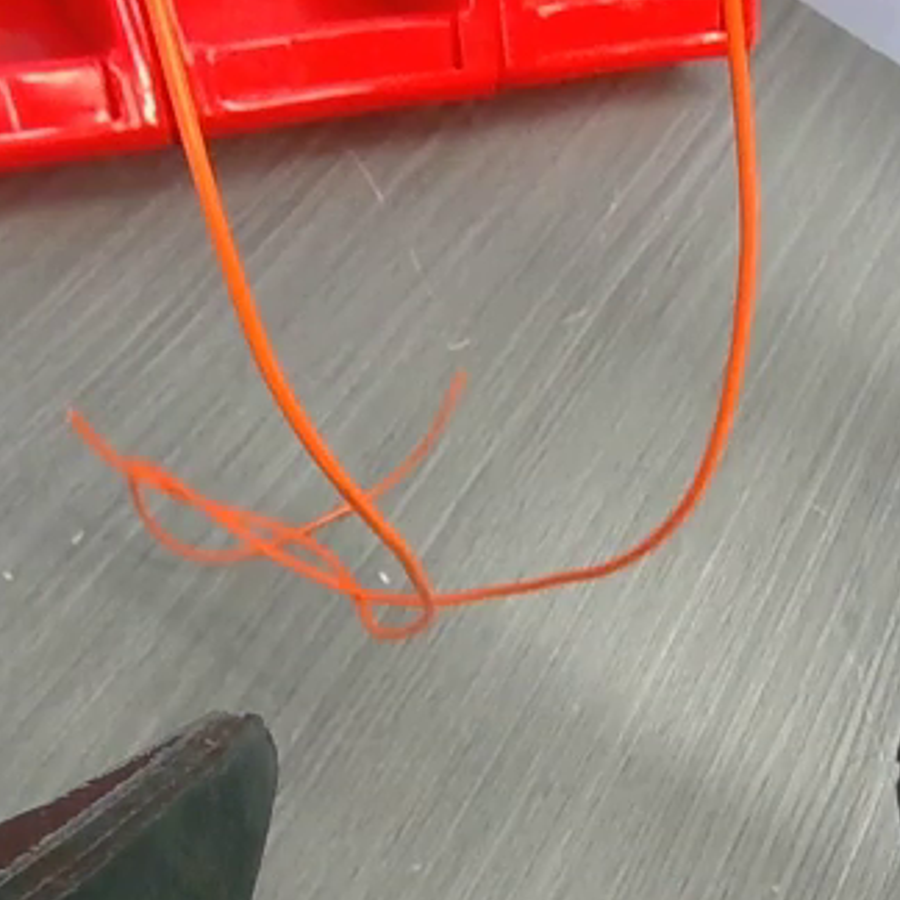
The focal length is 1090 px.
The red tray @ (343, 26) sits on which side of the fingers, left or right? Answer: Left.
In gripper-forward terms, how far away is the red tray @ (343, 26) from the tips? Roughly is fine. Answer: Around 31 centimeters.
